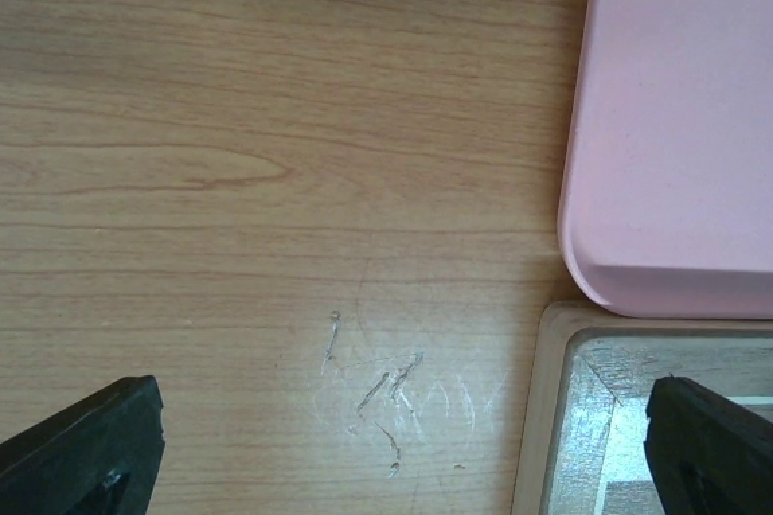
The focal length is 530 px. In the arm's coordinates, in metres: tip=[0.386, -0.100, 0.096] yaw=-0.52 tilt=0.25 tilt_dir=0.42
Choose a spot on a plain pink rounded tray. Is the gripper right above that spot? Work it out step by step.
Plain pink rounded tray: at (699, 191)
Going straight down, the gripper lands at: (368, 266)
Offset right in the picture ~ 0.116 m
Offset up in the picture ~ 0.024 m
Picture right, in the arm's axes = (cos(yaw), sin(yaw)) = (cos(-0.52), sin(-0.52)) = (0.868, -0.497)
Picture up, in the arm's axes = (-sin(yaw), cos(yaw)) = (0.497, 0.868)
Move = offset right * picture right + offset up * picture up = 0.116 * (0.868, -0.497) + 0.024 * (0.497, 0.868) = (0.113, -0.037) m
Target = tip + move = (0.386, -0.100) + (0.113, -0.037) = (0.499, -0.137) m
Distance to move = sqrt(0.113**2 + (-0.037)**2) = 0.119 m
Lined up (within 0.02 m)? 0.119 >= 0.02, so no
